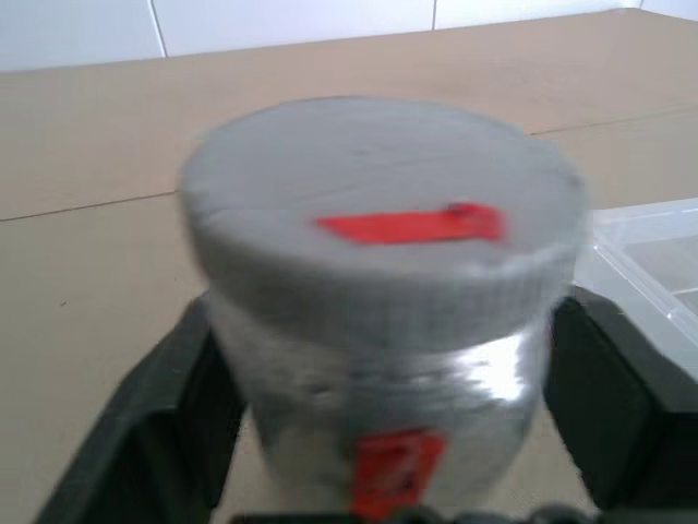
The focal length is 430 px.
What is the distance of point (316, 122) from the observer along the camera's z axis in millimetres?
66

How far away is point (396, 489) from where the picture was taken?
0.208 ft

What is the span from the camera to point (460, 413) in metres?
0.059

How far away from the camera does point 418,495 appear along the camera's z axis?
6.6 centimetres

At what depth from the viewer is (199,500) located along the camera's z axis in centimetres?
6.8

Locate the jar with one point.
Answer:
(383,383)

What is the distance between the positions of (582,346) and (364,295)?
46 millimetres

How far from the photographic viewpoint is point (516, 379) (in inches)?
2.43

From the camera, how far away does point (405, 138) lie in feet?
0.210

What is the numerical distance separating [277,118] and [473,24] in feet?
2.033

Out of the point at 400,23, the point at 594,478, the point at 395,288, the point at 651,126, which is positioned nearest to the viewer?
the point at 395,288

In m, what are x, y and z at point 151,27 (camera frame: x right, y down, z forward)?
(-0.234, -0.277, 0.502)

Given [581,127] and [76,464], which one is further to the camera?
[581,127]

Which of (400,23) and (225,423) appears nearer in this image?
(225,423)

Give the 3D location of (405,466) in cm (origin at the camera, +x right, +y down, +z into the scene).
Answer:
(0.8, 2.9, 6.1)

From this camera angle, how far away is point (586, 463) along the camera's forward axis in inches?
2.87

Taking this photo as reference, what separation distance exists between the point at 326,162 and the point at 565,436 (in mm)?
66
